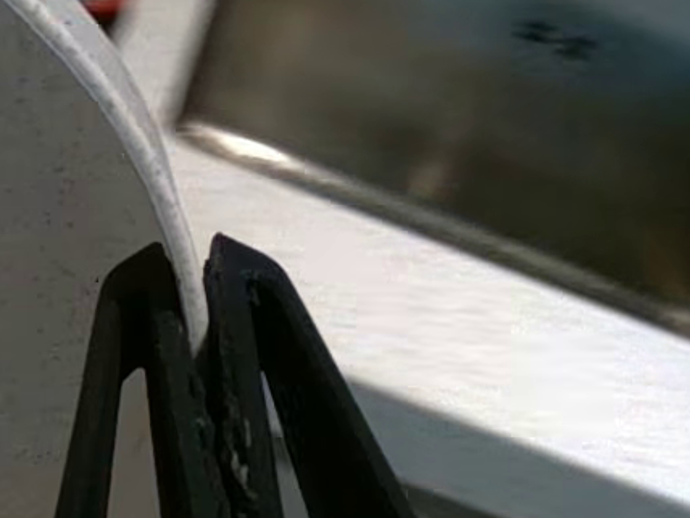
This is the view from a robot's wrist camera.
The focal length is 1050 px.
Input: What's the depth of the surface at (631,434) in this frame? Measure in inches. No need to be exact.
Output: 16 inches
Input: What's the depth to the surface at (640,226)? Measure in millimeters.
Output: 910 millimeters
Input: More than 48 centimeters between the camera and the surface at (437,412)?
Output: no
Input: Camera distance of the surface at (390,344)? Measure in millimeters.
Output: 386 millimeters
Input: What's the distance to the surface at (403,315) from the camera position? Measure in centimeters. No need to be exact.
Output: 40 centimeters
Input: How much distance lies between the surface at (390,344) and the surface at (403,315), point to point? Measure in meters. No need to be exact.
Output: 0.02 meters
